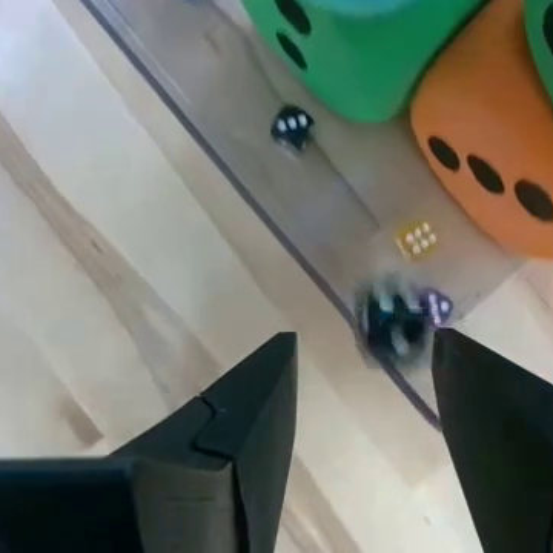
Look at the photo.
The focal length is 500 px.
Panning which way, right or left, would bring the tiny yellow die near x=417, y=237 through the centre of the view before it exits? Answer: right
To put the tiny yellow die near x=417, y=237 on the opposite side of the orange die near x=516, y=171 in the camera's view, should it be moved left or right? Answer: right
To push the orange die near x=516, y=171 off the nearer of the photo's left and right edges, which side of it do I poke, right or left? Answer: left
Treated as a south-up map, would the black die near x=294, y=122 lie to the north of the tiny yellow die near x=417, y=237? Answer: no
